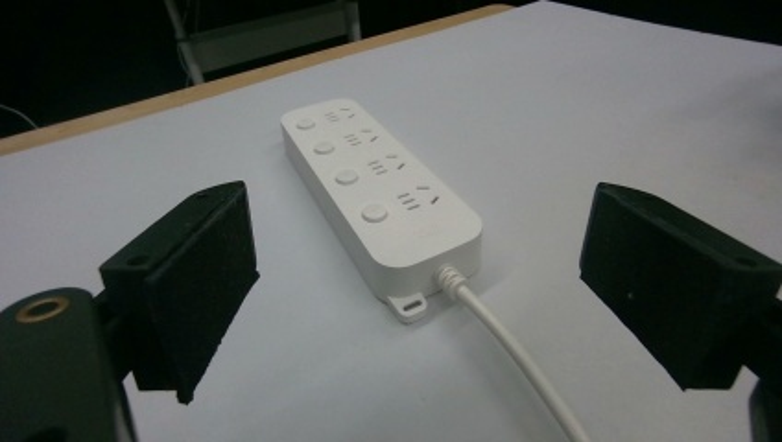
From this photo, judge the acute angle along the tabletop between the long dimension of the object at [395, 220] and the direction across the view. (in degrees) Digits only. 62
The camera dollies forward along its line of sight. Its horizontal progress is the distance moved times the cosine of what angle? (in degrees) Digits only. 41
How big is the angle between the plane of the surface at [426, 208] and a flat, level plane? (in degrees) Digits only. 0
